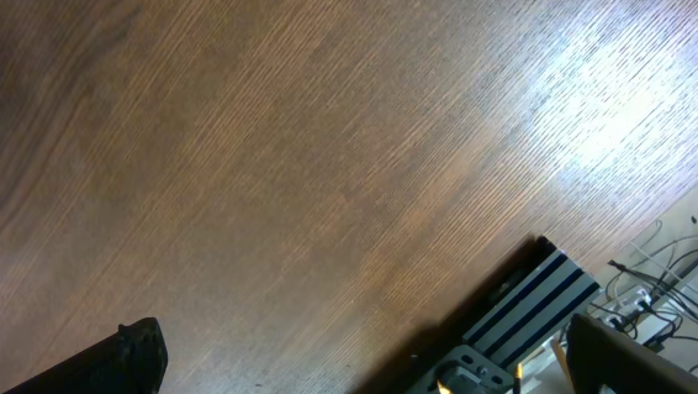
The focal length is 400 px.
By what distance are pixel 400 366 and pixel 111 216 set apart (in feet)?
0.863

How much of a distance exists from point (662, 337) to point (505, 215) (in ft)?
3.768

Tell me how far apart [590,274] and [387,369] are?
0.182m

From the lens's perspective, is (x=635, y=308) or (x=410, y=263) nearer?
(x=410, y=263)

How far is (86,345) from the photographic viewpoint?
341mm

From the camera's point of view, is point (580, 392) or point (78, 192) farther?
point (78, 192)

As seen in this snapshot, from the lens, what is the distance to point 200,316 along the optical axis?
1.084 feet

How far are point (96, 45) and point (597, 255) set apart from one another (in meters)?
0.390

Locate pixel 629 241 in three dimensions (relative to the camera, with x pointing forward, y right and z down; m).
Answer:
(0.308, 0.220, 0.035)

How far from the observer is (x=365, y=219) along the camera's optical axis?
0.985 ft

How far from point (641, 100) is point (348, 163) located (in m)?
0.208

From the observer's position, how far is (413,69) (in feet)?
0.861

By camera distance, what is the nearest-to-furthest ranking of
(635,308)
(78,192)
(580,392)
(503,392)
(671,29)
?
(580,392) < (671,29) < (78,192) < (503,392) < (635,308)

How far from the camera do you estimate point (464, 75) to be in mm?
264

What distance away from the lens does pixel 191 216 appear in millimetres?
299

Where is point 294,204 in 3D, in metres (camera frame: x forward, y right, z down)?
(0.296, -0.040, 0.005)

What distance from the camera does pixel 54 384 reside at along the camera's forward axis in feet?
0.214

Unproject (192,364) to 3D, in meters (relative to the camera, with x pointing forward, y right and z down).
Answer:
(0.348, -0.135, 0.145)

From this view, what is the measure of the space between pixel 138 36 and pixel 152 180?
0.097 meters

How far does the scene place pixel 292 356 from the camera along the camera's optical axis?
34.5cm

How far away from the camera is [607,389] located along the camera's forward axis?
7.9cm

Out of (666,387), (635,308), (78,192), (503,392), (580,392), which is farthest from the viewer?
(635,308)

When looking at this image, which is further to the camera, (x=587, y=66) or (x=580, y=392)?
(x=587, y=66)
